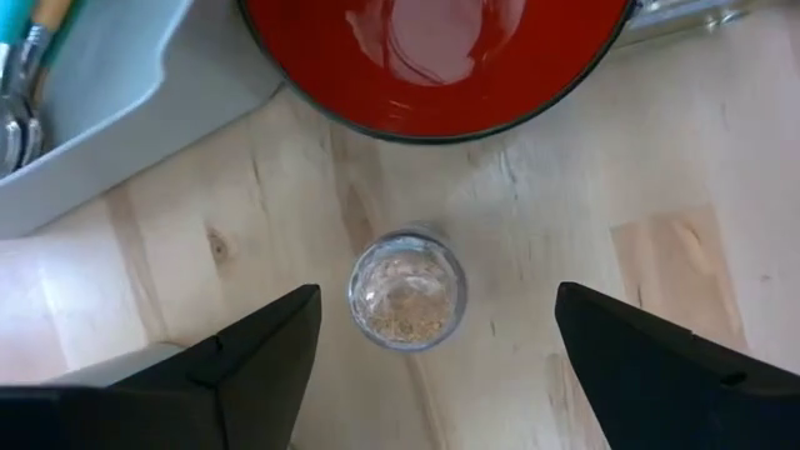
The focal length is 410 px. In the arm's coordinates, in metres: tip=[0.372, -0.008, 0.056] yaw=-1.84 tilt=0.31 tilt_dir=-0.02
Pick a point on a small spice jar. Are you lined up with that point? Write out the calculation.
Small spice jar: pixel (406, 289)
Where the gripper would land: (440, 291)
Gap right in the picture ≈ -0.009 m
Gap up in the picture ≈ 0.000 m
Picture right, in the arm's axes = (cos(yaw), sin(yaw)) = (cos(-1.84), sin(-1.84)) = (-0.266, -0.964)
Picture up, in the arm's axes = (-sin(yaw), cos(yaw)) = (0.964, -0.266)
Move = gap right * picture right + gap up * picture up = -0.009 * (-0.266, -0.964) + 0.000 * (0.964, -0.266) = (0.002, 0.009) m
Target = tip + move = (0.372, -0.008) + (0.002, 0.009) = (0.374, 0.001) m
Distance to move = sqrt(0.002^2 + 0.009^2) = 0.009 m
Lined up (within 0.02 m)? 0.009 < 0.02, so yes
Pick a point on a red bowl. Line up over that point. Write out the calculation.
Red bowl: pixel (431, 70)
Where the gripper would land: (440, 291)
Gap right in the picture ≈ -0.003 m
Gap up in the picture ≈ 0.074 m
Picture right, in the arm's axes = (cos(yaw), sin(yaw)) = (cos(-1.84), sin(-1.84)) = (-0.266, -0.964)
Picture up, in the arm's axes = (-sin(yaw), cos(yaw)) = (0.964, -0.266)
Move = gap right * picture right + gap up * picture up = -0.003 * (-0.266, -0.964) + 0.074 * (0.964, -0.266) = (0.072, -0.017) m
Target = tip + move = (0.372, -0.008) + (0.072, -0.017) = (0.444, -0.025) m
Distance to move = sqrt(0.072^2 + (-0.017)^2) = 0.074 m
Lined up before the move (within 0.02 m)? 0.074 >= 0.02, so no
